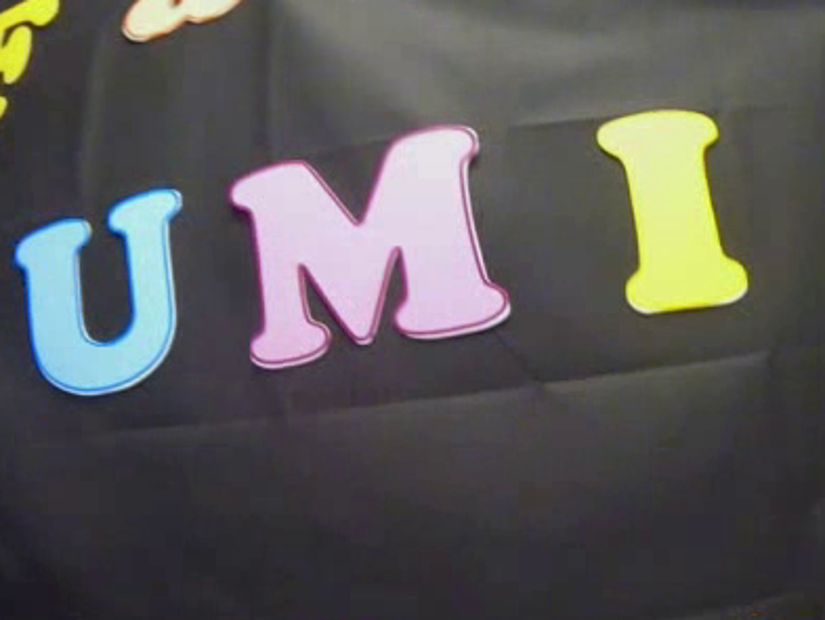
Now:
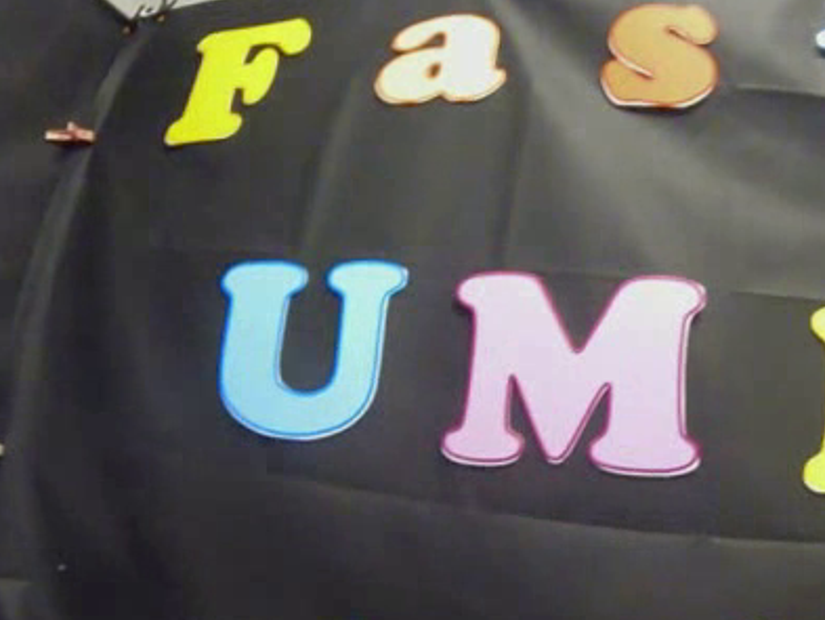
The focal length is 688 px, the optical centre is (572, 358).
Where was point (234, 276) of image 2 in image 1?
[24, 249]
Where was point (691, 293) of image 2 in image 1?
[463, 138]
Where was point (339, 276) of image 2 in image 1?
[117, 217]
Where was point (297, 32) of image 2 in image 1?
[45, 4]
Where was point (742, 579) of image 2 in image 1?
[594, 424]
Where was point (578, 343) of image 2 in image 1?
[358, 216]
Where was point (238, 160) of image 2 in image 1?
[9, 139]
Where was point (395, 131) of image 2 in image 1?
[148, 65]
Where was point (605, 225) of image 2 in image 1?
[366, 97]
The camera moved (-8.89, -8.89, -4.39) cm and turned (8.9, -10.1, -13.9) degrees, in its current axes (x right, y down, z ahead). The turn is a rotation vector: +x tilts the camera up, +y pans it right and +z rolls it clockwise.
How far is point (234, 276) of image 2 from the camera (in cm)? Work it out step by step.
In image 1: (24, 249)
Lens distortion: too large to triangulate
Depth by eye ~ 104.9 cm
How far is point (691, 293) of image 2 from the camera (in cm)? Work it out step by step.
In image 1: (463, 138)
Lens distortion: too large to triangulate
Depth by eye ~ 93.4 cm
